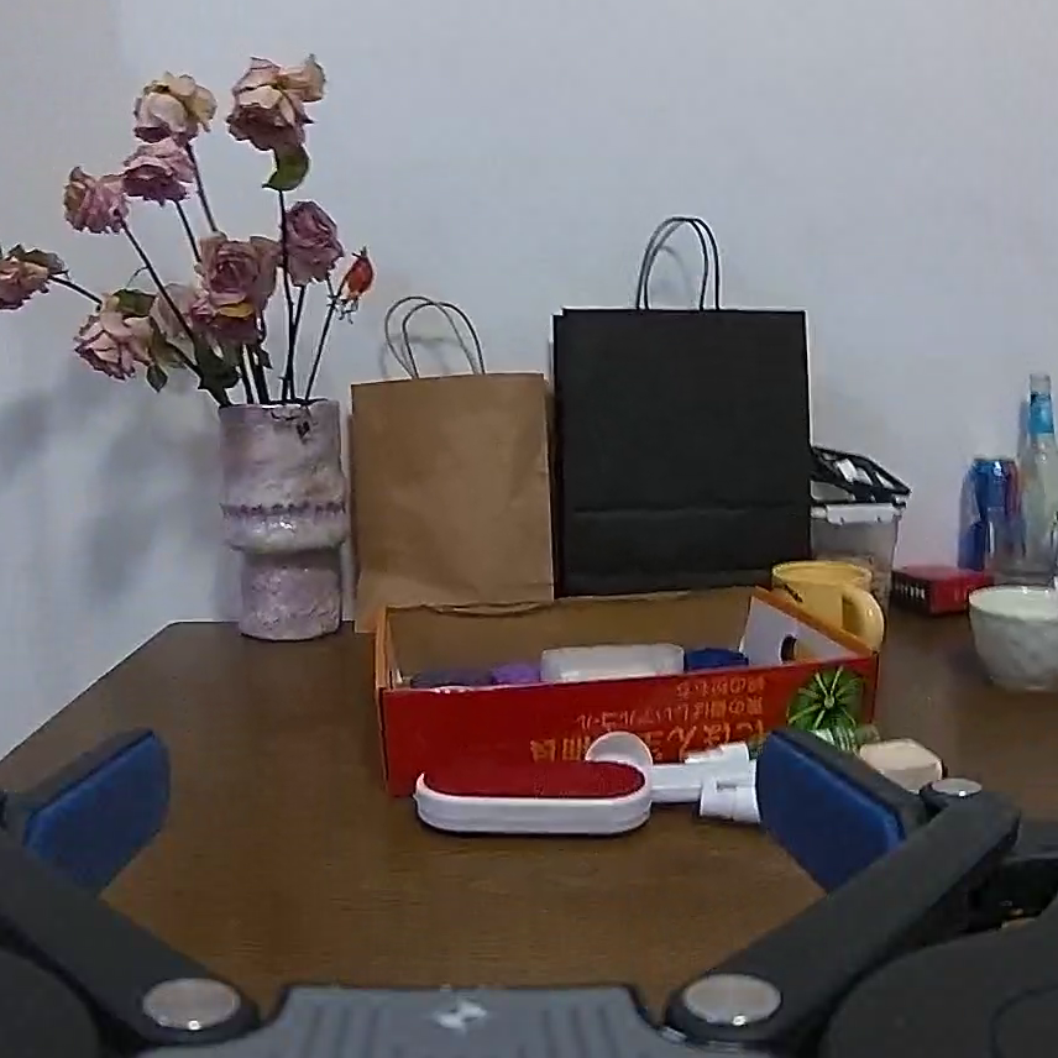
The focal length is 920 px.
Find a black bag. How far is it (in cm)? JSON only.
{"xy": [679, 415], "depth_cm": 89.4}
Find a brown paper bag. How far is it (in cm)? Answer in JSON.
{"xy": [452, 477], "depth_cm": 95.3}
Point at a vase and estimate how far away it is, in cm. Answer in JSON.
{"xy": [281, 449], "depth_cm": 89.4}
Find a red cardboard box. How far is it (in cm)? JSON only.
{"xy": [692, 711], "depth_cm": 55.7}
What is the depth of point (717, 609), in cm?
78.5
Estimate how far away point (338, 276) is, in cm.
98.5
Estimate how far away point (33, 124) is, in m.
0.979
